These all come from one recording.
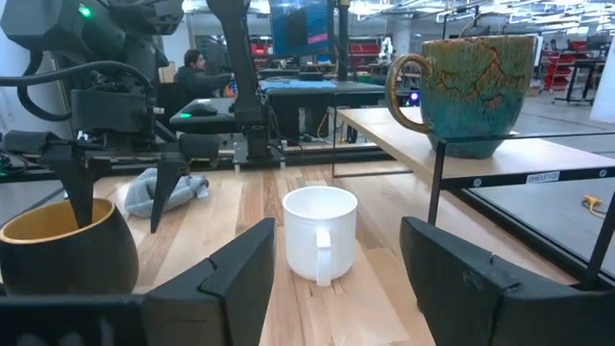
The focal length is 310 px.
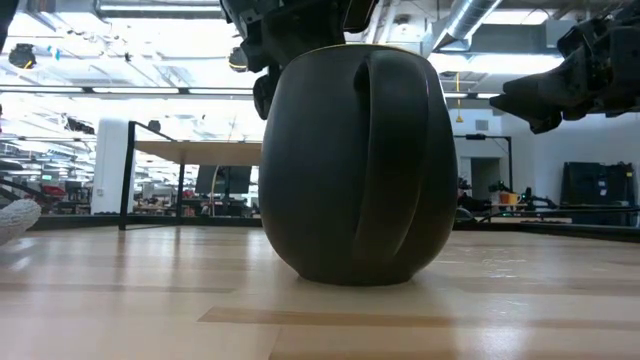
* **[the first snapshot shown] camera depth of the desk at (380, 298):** 34.3 cm
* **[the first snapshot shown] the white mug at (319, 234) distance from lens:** 32.6 cm
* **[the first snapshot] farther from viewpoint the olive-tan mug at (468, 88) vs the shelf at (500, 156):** the shelf
